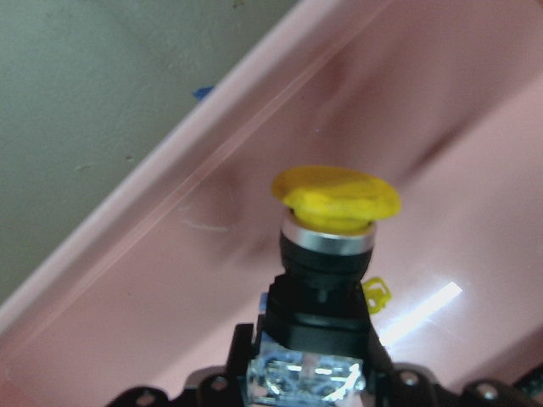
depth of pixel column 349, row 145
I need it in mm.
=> The range from the camera to pixel column 349, row 145 is 162 millimeters.
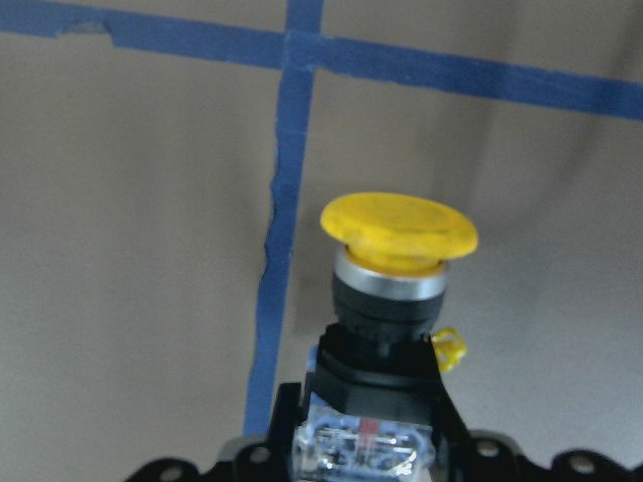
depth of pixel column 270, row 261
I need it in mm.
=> The range from the camera to pixel column 270, row 261 is 158 millimeters.
